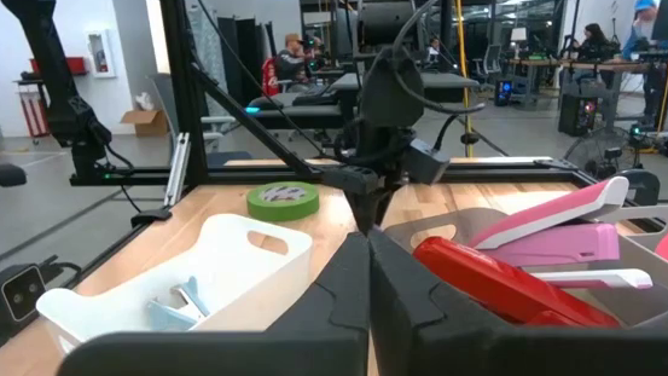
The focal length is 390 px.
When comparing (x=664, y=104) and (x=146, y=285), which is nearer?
(x=146, y=285)

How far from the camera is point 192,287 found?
0.39 meters

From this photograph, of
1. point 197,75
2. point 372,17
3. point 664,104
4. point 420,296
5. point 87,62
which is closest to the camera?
point 420,296

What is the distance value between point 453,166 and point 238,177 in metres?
0.43

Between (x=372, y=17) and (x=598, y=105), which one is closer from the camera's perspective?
(x=372, y=17)

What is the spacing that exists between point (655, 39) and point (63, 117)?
4.61 metres

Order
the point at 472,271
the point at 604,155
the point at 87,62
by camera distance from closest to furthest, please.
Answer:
the point at 472,271 → the point at 604,155 → the point at 87,62

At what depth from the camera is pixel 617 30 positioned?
4.60m

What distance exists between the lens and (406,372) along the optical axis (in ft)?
0.23

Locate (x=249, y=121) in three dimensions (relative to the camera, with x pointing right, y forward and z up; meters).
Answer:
(-0.161, 0.741, 0.126)

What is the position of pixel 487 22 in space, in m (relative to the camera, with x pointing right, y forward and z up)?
(1.990, 5.039, 2.149)

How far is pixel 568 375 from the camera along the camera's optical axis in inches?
1.42

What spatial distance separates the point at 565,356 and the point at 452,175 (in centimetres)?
75.0

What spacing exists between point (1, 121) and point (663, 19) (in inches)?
266.75

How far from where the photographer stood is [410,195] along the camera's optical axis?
2.292 feet

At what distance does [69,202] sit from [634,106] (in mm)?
5109

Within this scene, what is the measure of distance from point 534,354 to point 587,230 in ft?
1.06

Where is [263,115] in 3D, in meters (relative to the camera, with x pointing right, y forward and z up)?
(-0.215, 1.195, 0.222)

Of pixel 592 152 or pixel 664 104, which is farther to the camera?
pixel 664 104

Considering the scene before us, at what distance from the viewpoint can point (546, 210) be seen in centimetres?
32.7

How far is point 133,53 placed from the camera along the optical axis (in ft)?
14.09

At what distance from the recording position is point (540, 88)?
514.3cm

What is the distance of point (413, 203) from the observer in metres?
0.66
